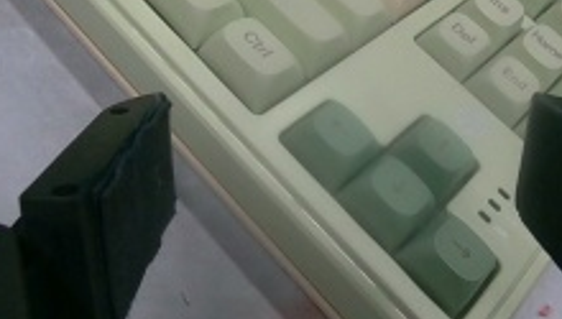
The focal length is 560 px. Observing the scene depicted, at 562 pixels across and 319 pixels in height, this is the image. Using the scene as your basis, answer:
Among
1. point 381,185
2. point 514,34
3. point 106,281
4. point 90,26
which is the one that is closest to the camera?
point 106,281

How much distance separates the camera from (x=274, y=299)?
13.6 centimetres

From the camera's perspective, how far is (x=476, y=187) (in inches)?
5.54

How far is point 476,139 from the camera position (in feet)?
0.487

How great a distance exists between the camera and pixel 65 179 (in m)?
0.071

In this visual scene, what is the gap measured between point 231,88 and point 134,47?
26 mm

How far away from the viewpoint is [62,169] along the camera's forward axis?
0.073 meters

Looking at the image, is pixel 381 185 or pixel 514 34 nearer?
pixel 381 185

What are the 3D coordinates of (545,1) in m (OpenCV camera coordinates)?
(0.087, -0.052, 0.176)

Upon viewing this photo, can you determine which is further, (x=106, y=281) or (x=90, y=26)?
(x=90, y=26)

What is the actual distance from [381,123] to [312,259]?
0.040 meters

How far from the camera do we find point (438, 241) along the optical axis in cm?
12.2

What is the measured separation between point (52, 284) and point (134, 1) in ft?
0.297

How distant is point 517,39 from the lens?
0.538 ft

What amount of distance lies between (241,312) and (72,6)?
0.297ft

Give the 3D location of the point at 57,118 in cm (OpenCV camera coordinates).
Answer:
(-5.6, -1.1, 14.2)

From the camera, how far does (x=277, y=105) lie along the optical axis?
0.451 feet
